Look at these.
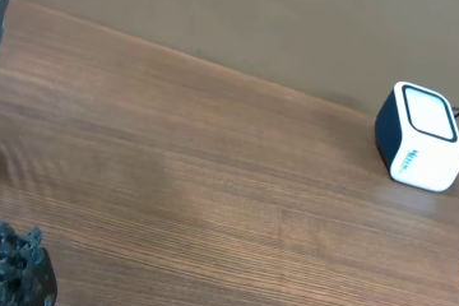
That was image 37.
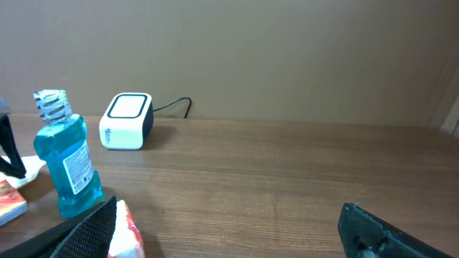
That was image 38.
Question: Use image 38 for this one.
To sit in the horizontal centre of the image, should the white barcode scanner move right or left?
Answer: right

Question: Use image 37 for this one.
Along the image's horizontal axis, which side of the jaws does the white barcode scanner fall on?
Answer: right

